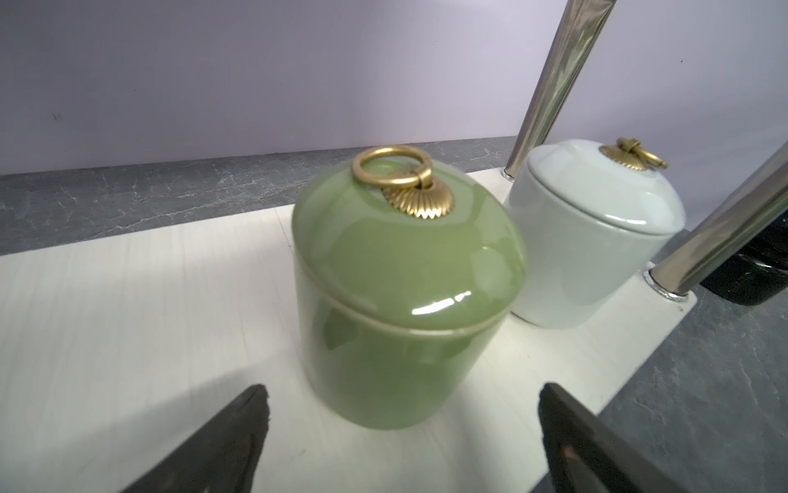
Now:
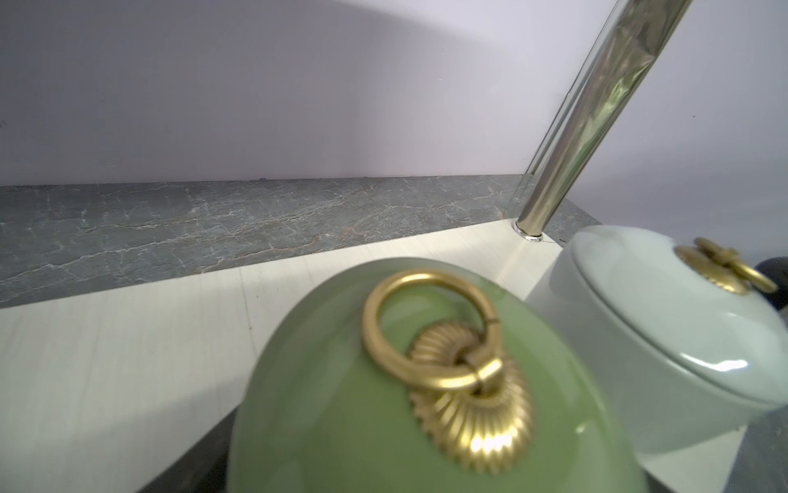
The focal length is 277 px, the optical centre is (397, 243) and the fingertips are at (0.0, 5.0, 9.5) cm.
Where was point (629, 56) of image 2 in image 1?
[589, 4]
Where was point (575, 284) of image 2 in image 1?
[530, 186]
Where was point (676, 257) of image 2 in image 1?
[600, 153]
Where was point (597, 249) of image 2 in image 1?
[552, 157]
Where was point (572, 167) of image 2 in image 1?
[550, 111]
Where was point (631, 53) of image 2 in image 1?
[591, 2]
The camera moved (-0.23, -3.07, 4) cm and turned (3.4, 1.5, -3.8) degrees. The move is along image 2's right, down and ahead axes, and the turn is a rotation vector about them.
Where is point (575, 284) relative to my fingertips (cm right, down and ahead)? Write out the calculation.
In image 1: (530, 186)
Lens distortion: small, but non-square pixels can throw off triangulation
Estimated depth ≈ 10.0 cm
Right of the camera = (x - centre x) * depth / focal length = (575 - 397) * 10.0 / 277 = 6.4 cm
Down from the camera = (y - centre y) * depth / focal length = (284 - 243) * 10.0 / 277 = 1.5 cm
Offset = (right, down, depth) - fingertips = (6.4, 1.5, 10.0) - (0.0, 5.0, 9.5) = (6.4, -3.5, 0.5) cm
If I closed now, would that point be between the fingertips? no
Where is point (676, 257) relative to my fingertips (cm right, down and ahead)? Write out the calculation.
In image 1: (600, 153)
Lens distortion: small
With the camera's turn undone = (600, 153) rotated by (-3.4, -1.5, 3.8) degrees = (591, 185)
Shift in x = 591 - 676 = -85 px
Pixels from centre = 591 - 397 = 194 px
Depth = (focal length * move right - pixels from centre * move ahead) / shift = (277 * (-0.23) - 194 * 4) / (-85) = (-63.71 - 776) / (-85) = -839.71 / (-85) = 9.9 cm
Right of the camera = (x - centre x) * depth / focal length = (676 - 397) * 9.9 / 277 = 10.0 cm
Down from the camera = (y - centre y) * depth / focal length = (257 - 243) * 9.9 / 277 = 0.5 cm
Offset = (right, down, depth) - fingertips = (10.0, 0.5, 9.9) - (0.0, 5.0, 9.5) = (10.0, -4.5, 0.4) cm
If I closed now, would that point be between the fingertips? no
